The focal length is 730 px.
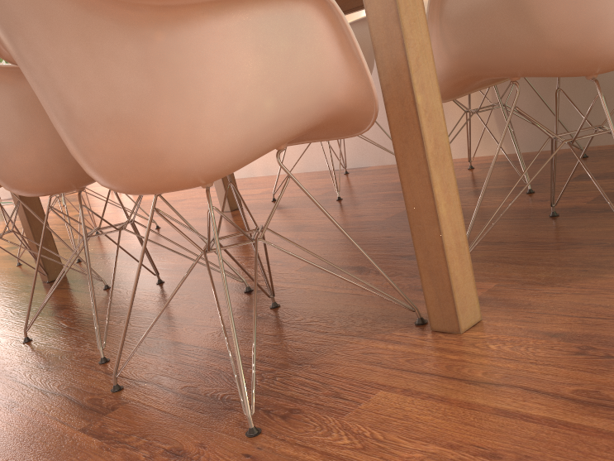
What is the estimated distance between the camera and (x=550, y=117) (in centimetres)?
304

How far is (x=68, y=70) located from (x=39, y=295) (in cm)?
173

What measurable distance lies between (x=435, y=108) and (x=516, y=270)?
0.54 m

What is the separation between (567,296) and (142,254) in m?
0.88

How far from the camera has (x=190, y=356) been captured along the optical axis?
1.69 meters

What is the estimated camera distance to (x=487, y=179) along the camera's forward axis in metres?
1.74

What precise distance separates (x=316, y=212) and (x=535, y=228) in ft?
3.75

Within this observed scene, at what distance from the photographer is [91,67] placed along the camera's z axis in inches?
46.4

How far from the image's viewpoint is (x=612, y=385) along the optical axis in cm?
111

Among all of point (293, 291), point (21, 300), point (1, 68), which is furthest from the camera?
point (21, 300)

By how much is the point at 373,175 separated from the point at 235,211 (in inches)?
27.0

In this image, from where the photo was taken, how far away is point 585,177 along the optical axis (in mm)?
2468

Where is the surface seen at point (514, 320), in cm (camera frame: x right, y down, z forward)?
(41, 18, 144)

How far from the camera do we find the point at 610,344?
4.09 ft

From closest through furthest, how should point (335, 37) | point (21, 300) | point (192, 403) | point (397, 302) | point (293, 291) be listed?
point (335, 37)
point (192, 403)
point (397, 302)
point (293, 291)
point (21, 300)

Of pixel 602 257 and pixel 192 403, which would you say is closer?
pixel 192 403

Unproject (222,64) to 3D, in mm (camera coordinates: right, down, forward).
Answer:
(-135, -265, 1190)

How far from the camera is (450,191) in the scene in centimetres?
141

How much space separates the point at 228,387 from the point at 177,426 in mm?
153

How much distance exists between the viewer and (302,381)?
1398 millimetres

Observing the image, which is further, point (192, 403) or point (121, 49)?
point (192, 403)

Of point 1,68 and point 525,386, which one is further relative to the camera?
point 1,68

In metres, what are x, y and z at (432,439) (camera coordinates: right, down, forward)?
(0.19, 0.31, 1.08)
